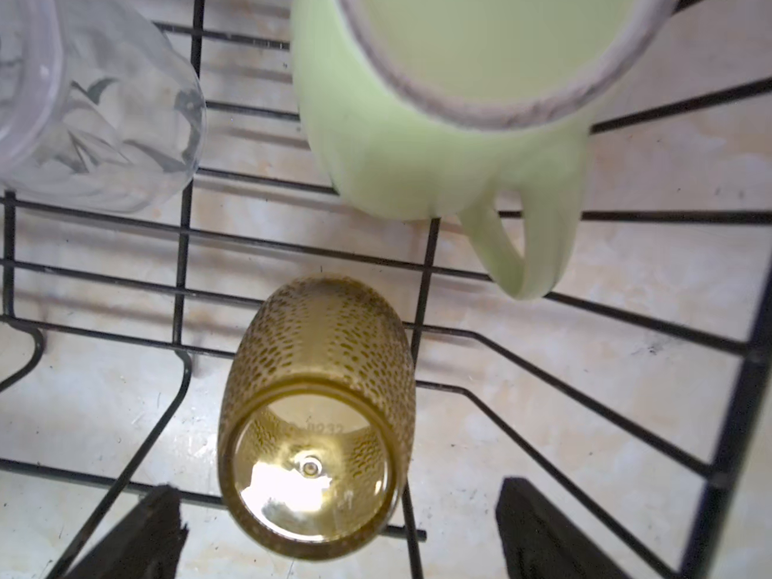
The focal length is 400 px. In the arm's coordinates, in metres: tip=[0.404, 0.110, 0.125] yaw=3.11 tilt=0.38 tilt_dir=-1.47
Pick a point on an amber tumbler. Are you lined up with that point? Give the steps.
Amber tumbler: at (290, 502)
Going straight down, the gripper lands at: (338, 465)
Offset right in the image ≈ -0.014 m
Offset up in the image ≈ -0.009 m
Image right, in the arm's axes = (cos(yaw), sin(yaw)) = (cos(3.11), sin(3.11)) = (-1.000, 0.032)
Image up, in the arm's axes = (-sin(yaw), cos(yaw)) = (-0.032, -1.000)
Move = offset right × image right + offset up × image up = -0.014 × (-1.000, 0.032) + (-0.009) × (-0.032, -1.000) = (0.014, 0.009) m
Goal = tip + move = (0.404, 0.110) + (0.014, 0.009) = (0.418, 0.119) m
Distance to move = √(0.014² + 0.009²) = 0.017 m
Lined up (within 0.02 m)? 0.017 < 0.02, so yes
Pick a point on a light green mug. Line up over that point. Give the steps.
Light green mug: at (463, 52)
Going straight down, the gripper lands at: (338, 465)
Offset right in the image ≈ 0.023 m
Offset up in the image ≈ 0.089 m
Image right, in the arm's axes = (cos(yaw), sin(yaw)) = (cos(3.11), sin(3.11)) = (-1.000, 0.032)
Image up, in the arm's axes = (-sin(yaw), cos(yaw)) = (-0.032, -1.000)
Move = offset right × image right + offset up × image up = 0.023 × (-1.000, 0.032) + 0.089 × (-0.032, -1.000) = (-0.026, -0.088) m
Goal = tip + move = (0.404, 0.110) + (-0.026, -0.088) = (0.378, 0.022) m
Distance to move = √((-0.026)² + (-0.088)²) = 0.092 m
Lined up before the move (within 0.02 m)? 0.092 ≥ 0.02, so no
